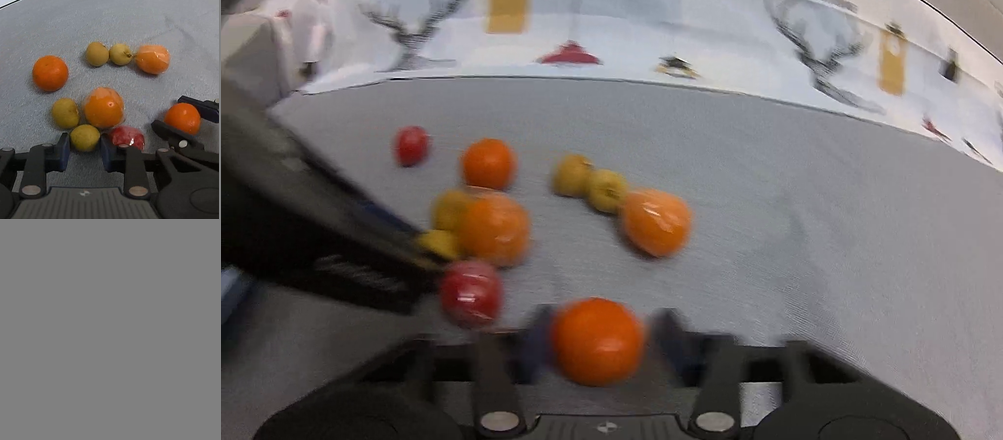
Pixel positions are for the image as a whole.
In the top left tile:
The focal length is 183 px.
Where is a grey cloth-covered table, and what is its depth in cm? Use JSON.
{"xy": [177, 11], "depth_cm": 27.0}
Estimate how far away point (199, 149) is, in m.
0.115
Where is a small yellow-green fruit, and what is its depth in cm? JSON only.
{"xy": [85, 137], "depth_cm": 13.8}
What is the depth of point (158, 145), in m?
0.159
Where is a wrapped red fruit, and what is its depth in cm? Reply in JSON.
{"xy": [126, 137], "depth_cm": 14.3}
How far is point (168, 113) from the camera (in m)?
0.165
